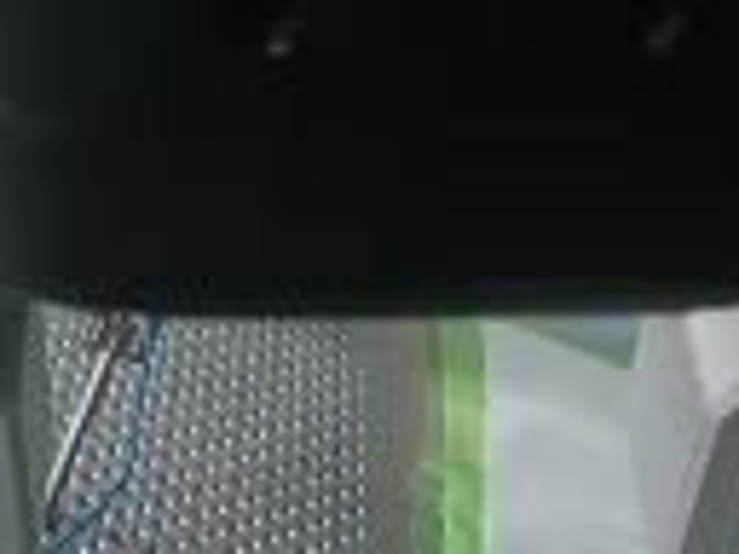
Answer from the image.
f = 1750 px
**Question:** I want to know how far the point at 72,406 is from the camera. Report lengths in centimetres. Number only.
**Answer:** 92.5

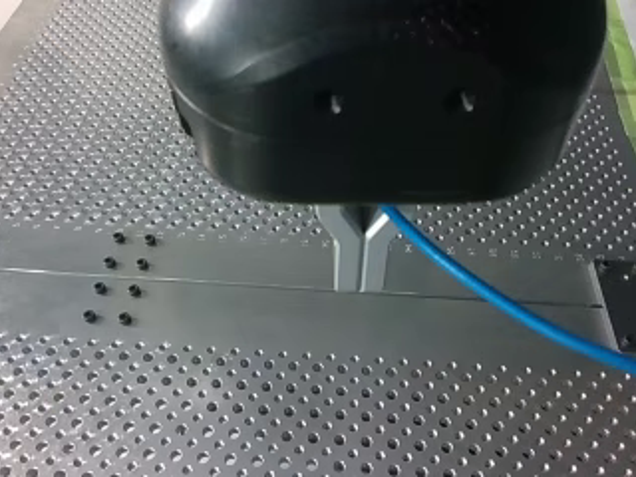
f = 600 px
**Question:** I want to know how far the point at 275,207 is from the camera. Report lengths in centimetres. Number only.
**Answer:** 61.3

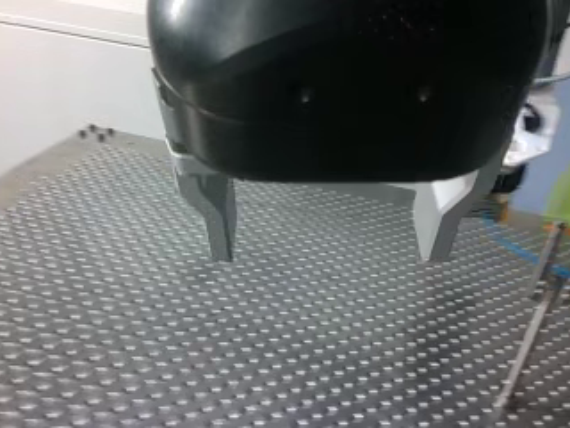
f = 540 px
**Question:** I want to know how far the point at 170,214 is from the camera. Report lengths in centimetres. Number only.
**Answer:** 64.8

